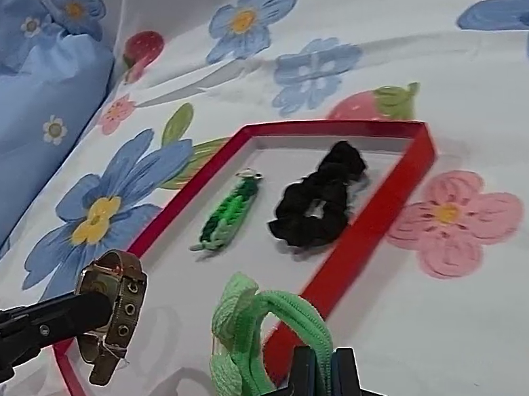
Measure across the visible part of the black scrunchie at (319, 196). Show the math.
Actual size: about 8.1 cm
Edge pixels: (288, 246), (358, 151)
Size in pixels = sqrt((358 - 288)^2 + (246 - 151)^2) = 118 px
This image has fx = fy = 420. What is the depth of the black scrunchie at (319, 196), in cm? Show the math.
Depth = focal length * actual size / size in pixels = 420 * 8.1 / 118 = 28.8 cm
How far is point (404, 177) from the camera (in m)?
0.26
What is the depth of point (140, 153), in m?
0.50
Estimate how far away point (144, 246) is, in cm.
35.9
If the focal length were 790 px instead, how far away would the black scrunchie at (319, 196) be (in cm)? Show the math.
Depth = focal length * actual size / size in pixels = 790 * 8.1 / 118 = 54.2 cm
